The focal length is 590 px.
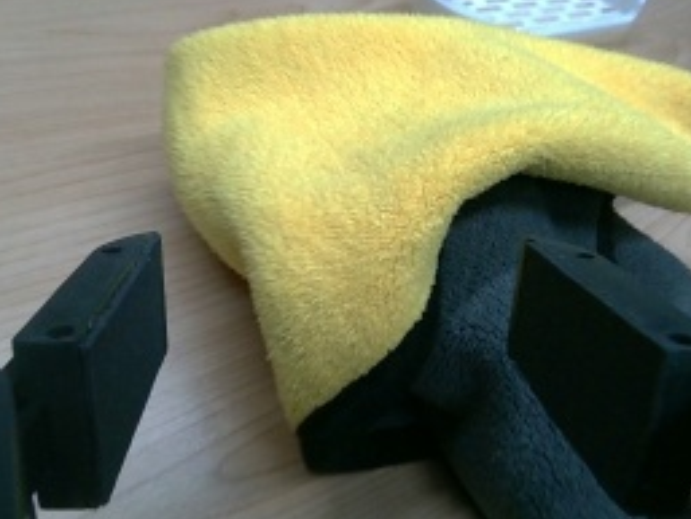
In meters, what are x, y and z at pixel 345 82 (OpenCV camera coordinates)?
(0.000, -0.053, 0.175)

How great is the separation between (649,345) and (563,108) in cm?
10.1

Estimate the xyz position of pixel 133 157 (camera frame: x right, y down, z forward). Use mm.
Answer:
(-84, -40, 221)

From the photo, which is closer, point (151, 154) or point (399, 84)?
point (399, 84)

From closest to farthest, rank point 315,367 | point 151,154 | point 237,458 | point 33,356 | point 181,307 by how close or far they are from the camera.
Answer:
1. point 33,356
2. point 315,367
3. point 237,458
4. point 181,307
5. point 151,154

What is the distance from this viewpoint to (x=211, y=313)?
0.186 metres

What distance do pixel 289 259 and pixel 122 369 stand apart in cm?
6.8

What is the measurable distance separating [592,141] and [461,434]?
8.2 cm

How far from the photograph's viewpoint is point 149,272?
0.088 m

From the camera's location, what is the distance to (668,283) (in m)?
0.176

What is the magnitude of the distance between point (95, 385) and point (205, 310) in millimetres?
120

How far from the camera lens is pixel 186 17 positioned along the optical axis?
29.8 cm

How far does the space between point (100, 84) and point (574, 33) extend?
272 millimetres

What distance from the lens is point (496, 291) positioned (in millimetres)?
147

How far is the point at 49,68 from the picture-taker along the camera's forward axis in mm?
245

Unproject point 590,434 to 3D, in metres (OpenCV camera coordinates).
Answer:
(0.033, 0.024, 0.084)

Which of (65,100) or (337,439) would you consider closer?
(337,439)

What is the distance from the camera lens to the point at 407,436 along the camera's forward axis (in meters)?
0.165

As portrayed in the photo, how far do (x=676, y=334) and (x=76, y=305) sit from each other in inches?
2.89

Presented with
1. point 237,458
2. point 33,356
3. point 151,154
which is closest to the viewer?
point 33,356

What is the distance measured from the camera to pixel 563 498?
0.138 meters

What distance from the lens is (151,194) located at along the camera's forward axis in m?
0.211

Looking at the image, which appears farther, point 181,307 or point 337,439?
point 181,307
